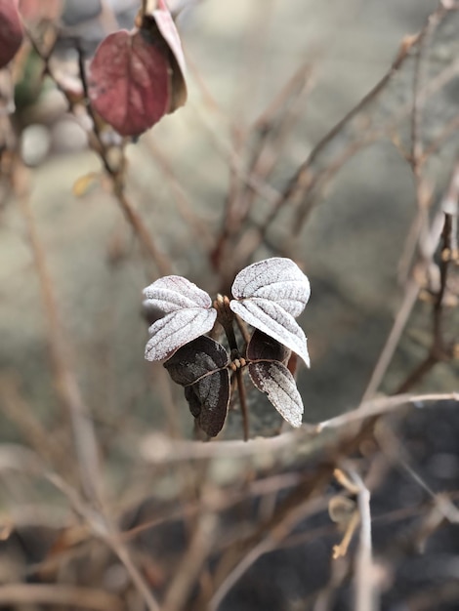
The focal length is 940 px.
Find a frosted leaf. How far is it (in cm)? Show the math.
Location: (203, 381)
Edge pixels: (193, 341), (216, 434)
Apparent span = sqrt((216 - 193)^2 + (434 - 341)^2) = 96 px
Real span: about 3.9 cm
Distance = focal length * real span / apparent span = 940 * 3.9 / 96 = 38.2 cm
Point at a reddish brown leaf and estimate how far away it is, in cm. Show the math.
Location: (130, 81)
Edge pixels: (130, 32), (130, 135)
Apparent span = 135 - 32 = 103 px
Real span: about 4.9 cm
Distance = focal length * real span / apparent span = 940 * 4.9 / 103 = 44.7 cm
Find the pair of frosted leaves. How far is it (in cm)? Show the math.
Location: (210, 358)
Edge pixels: (147, 358), (304, 307)
Apparent span = sqrt((304 - 147)^2 + (358 - 307)^2) = 165 px
Real span: about 6.5 cm
Distance = focal length * real span / apparent span = 940 * 6.5 / 165 = 37.0 cm
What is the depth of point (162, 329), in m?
0.36
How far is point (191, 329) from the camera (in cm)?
35.8
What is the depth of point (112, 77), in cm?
45.2
